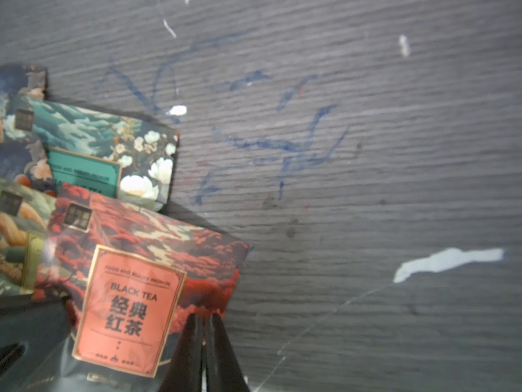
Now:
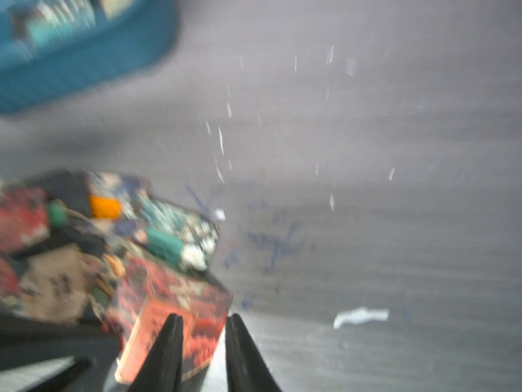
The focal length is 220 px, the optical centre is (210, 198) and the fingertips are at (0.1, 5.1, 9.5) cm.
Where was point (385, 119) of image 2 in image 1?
out of view
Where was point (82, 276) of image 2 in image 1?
out of view
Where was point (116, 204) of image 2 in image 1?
out of view
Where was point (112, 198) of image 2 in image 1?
out of view
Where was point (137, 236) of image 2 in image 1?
[34, 172]
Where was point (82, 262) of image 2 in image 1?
out of view
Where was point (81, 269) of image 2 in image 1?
out of view
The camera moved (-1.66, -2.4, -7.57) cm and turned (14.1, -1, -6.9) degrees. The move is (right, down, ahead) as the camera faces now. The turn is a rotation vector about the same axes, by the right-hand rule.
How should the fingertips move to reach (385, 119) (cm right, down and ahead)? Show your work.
Same point in image 1: out of view, so can't triangulate
Estimated depth ≈ 15.7 cm
Right of the camera ≈ 12.6 cm
Down from the camera ≈ -5.3 cm
Offset = (right, down, depth) - fingertips = (12.6, -5.3, 15.7) - (0.1, 5.1, 9.5) = (12.5, -10.4, 6.2) cm
Between the fingers? no
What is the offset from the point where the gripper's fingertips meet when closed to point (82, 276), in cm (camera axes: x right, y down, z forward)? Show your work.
Same point in image 1: out of view, so can't triangulate
Estimated depth ≈ 16.3 cm
Right of the camera ≈ -9.5 cm
Down from the camera ≈ 5.4 cm
Offset = (right, down, depth) - fingertips = (-9.5, 5.4, 16.3) - (0.1, 5.1, 9.5) = (-9.6, 0.3, 6.8) cm
Between the fingers? no
